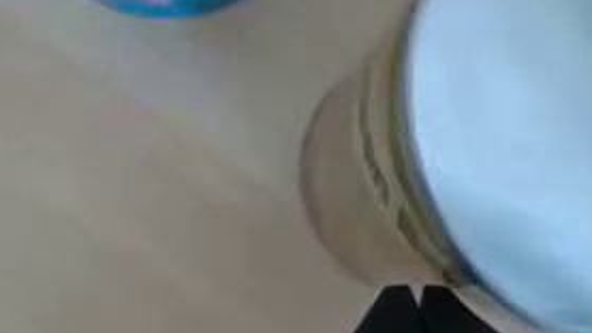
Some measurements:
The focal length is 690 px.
(1) Does point [133, 39] lie beyond 7 cm of the camera? (yes/no)
Solution: yes
(2) Does point [33, 56] lie beyond 10 cm of the camera? (yes/no)
Solution: yes
(3) Does point [528, 295] lie beyond 5 cm of the camera? (yes/no)
Solution: yes
(4) Does point [154, 75] lie beyond 12 cm of the camera? (yes/no)
Solution: yes
(5) Does point [383, 270] lie beyond 9 cm of the camera? (yes/no)
Solution: yes
